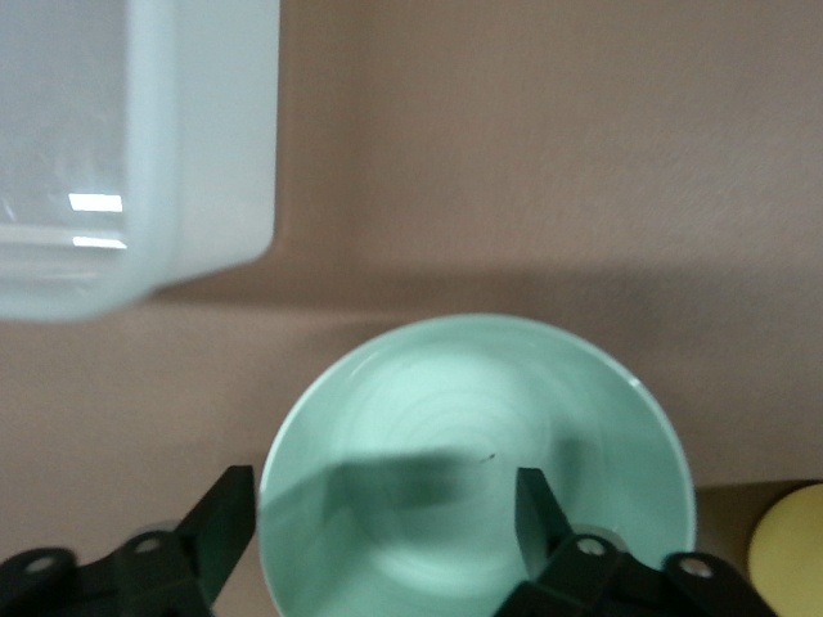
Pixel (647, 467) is 0.031 metres above the tabletop.
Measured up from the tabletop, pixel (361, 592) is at 0.022 metres.
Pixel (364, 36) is 0.000 metres above the tabletop.
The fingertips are 0.017 metres off the tabletop.
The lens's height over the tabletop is 0.174 metres.
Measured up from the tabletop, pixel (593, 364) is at 0.020 metres.
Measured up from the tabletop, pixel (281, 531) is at 0.040 metres.
